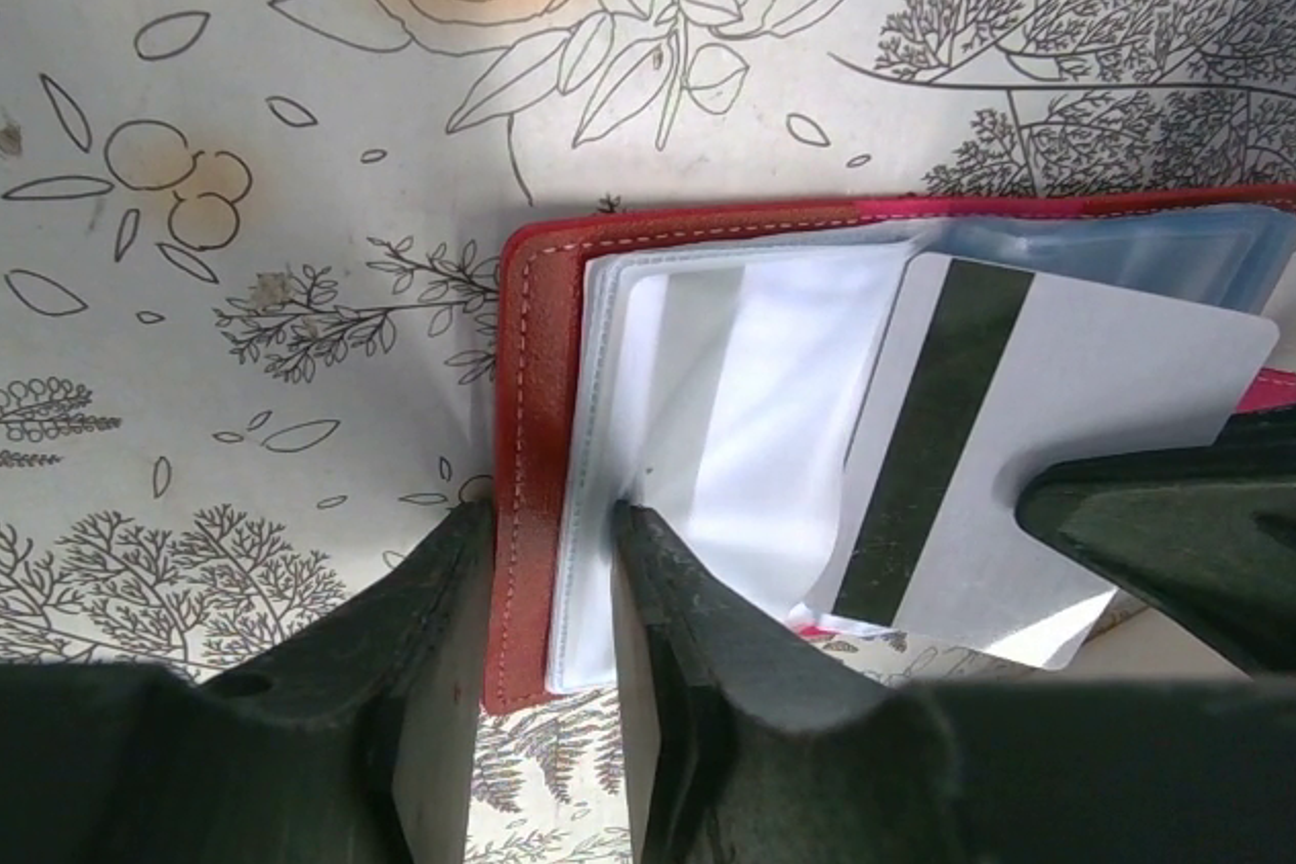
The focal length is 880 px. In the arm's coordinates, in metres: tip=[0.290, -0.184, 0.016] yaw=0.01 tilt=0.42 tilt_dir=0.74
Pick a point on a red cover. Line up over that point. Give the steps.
Red cover: at (516, 426)
Spot straight below the gripper: (556, 525)
Offset right in the picture ≈ -0.007 m
Offset up in the picture ≈ 0.022 m
Picture right, in the arm's axes = (cos(yaw), sin(yaw)) = (cos(0.01), sin(0.01)) = (1.000, 0.010)
Picture up, in the arm's axes = (-sin(yaw), cos(yaw)) = (-0.010, 1.000)
Move = offset right × picture right + offset up × picture up = -0.007 × (1.000, 0.010) + 0.022 × (-0.010, 1.000) = (-0.007, 0.022) m
Goal = tip + move = (0.290, -0.184) + (-0.007, 0.022) = (0.283, -0.162) m
Length of the move = √((-0.007)² + 0.022²) = 0.023 m
Lined up already (within 0.02 m)? 0.023 ≥ 0.02, so no
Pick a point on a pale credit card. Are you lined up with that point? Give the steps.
Pale credit card: at (1049, 426)
Spot straight below the gripper: (556, 525)
Offset right in the picture ≈ 0.085 m
Offset up in the picture ≈ 0.011 m
Picture right, in the arm's axes = (cos(yaw), sin(yaw)) = (cos(0.01), sin(0.01)) = (1.000, 0.010)
Picture up, in the arm's axes = (-sin(yaw), cos(yaw)) = (-0.010, 1.000)
Move = offset right × picture right + offset up × picture up = 0.085 × (1.000, 0.010) + 0.011 × (-0.010, 1.000) = (0.085, 0.012) m
Goal = tip + move = (0.290, -0.184) + (0.085, 0.012) = (0.375, -0.172) m
Length of the move = √(0.085² + 0.012²) = 0.086 m
Lined up (within 0.02 m)? 0.086 ≥ 0.02, so no
